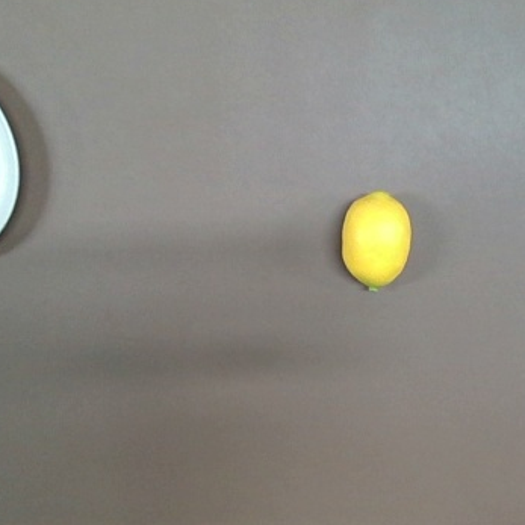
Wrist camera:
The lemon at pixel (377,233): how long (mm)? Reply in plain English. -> Along its longest axis, the lemon at pixel (377,233) measures 88 mm.
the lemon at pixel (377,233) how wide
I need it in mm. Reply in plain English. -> The lemon at pixel (377,233) measures 61 mm across.
